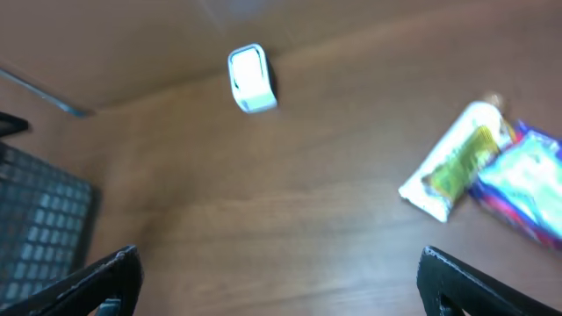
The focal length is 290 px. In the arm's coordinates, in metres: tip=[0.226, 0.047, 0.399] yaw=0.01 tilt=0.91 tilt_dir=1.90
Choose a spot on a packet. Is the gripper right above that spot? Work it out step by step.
Packet: pixel (479, 135)
Going straight down, the gripper lands at: (376, 279)
Gap right in the image ≈ 0.162 m
Gap up in the image ≈ 0.178 m
Image right, in the arm's axes = (cos(yaw), sin(yaw)) = (cos(0.01), sin(0.01)) = (1.000, 0.010)
Image up, in the arm's axes = (-sin(yaw), cos(yaw)) = (-0.010, 1.000)
Move = gap right * image right + gap up * image up = 0.162 * (1.000, 0.010) + 0.178 * (-0.010, 1.000) = (0.160, 0.180) m
New position = tip + move = (0.226, 0.047) + (0.160, 0.180) = (0.386, 0.227) m
Length of the move = sqrt(0.160^2 + 0.180^2) = 0.241 m
Lined up (within 0.02 m)? 0.241 >= 0.02, so no
